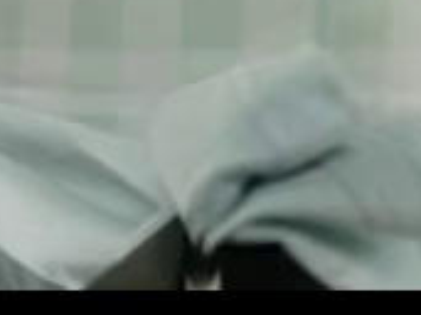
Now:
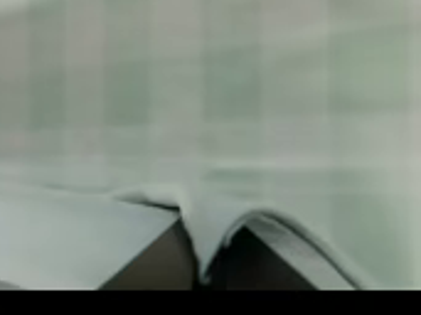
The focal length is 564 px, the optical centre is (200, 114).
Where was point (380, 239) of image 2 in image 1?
out of view
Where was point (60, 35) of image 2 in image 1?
out of view
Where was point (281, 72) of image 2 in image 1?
[414, 2]
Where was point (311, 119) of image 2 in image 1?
out of view
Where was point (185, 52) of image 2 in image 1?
out of view
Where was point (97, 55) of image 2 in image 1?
out of view
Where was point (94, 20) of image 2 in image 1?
out of view
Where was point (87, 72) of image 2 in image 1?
out of view
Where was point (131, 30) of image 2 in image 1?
out of view
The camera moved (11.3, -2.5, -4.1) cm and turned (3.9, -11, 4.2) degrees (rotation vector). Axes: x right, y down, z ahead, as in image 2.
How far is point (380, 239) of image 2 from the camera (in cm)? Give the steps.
In image 1: out of view, so can't triangulate
Estimated depth ≈ 26.8 cm
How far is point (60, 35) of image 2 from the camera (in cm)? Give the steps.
In image 1: out of view, so can't triangulate
Estimated depth ≈ 40.6 cm
